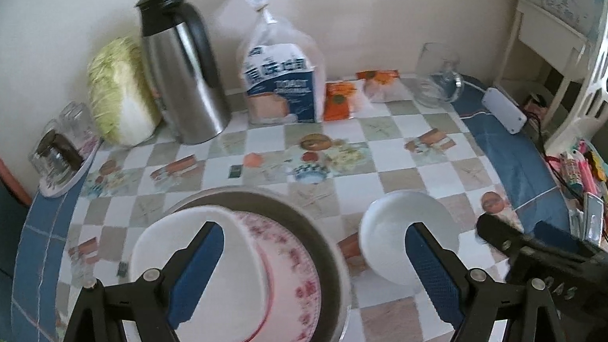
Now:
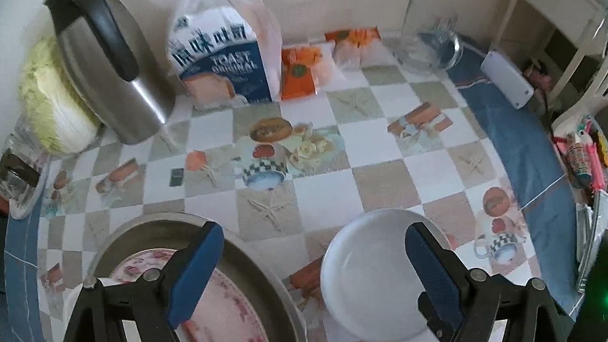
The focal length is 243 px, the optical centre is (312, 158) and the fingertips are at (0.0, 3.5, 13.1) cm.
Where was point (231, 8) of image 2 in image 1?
[295, 45]
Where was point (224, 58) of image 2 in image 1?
[285, 82]
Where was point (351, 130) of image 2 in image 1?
[377, 145]
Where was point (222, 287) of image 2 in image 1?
[281, 243]
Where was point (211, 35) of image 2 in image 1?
[279, 63]
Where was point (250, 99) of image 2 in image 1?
[299, 118]
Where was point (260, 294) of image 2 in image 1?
[314, 245]
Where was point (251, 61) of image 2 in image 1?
[306, 87]
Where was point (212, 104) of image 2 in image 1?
[267, 119]
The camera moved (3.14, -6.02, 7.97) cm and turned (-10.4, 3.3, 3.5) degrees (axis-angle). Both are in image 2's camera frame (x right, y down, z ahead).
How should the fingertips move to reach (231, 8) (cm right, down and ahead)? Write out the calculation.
Same point in image 1: (295, 45)
Lens distortion: too large to triangulate
Depth by eye: about 21.2 cm
Right of the camera: about -8.6 cm
Down from the camera: about -15.9 cm
From the fingertips = (right, down, depth) - fingertips = (-8.6, -15.9, 21.2) - (0.0, 3.5, 13.1) = (-8.6, -19.4, 8.1) cm
Would closing now pinch that exact spot? no
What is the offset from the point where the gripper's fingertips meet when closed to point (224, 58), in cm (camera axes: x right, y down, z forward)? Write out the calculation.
Same point in image 1: (285, 82)
Lens distortion: too large to triangulate
Depth by eye: about 24.4 cm
Right of the camera: about -10.0 cm
Down from the camera: about -11.2 cm
From the fingertips = (right, down, depth) - fingertips = (-10.0, -11.2, 24.4) - (0.0, 3.5, 13.1) = (-10.0, -14.7, 11.3) cm
Would closing now pinch that exact spot? no
